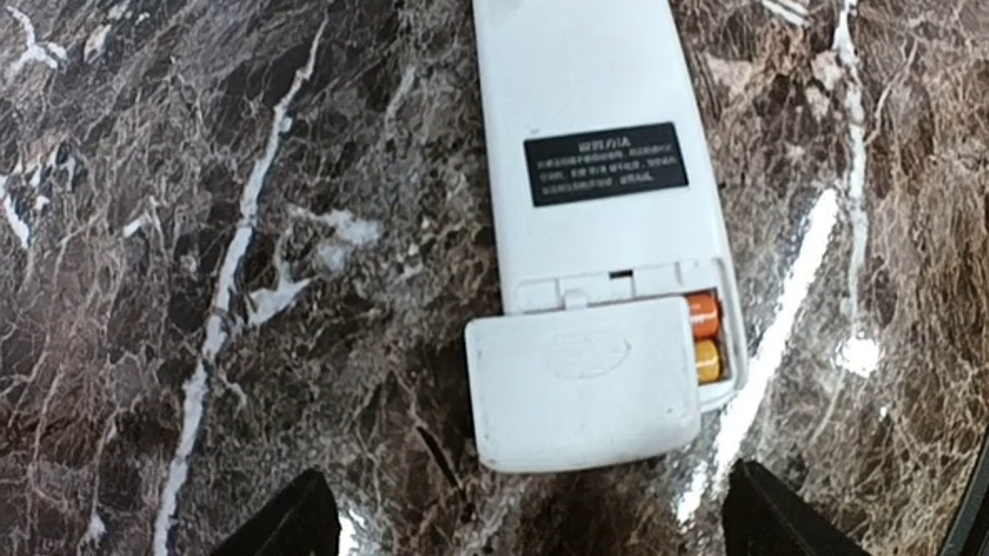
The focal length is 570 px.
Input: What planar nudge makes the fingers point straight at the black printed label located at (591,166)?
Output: Right 14mm / up 40mm.
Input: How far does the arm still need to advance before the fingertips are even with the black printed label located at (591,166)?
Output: 61mm.
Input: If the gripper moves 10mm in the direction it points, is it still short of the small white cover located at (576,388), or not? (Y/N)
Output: Y.
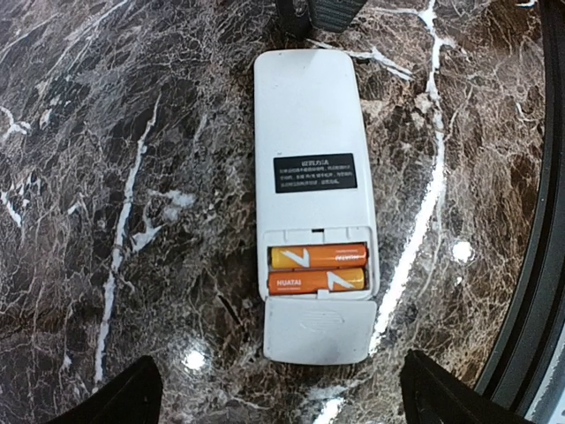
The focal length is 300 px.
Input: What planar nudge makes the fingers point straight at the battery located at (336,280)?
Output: Right 25mm / up 7mm.
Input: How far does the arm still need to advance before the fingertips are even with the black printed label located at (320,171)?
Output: 68mm.
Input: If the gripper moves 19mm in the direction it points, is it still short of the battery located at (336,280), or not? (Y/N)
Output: Y.
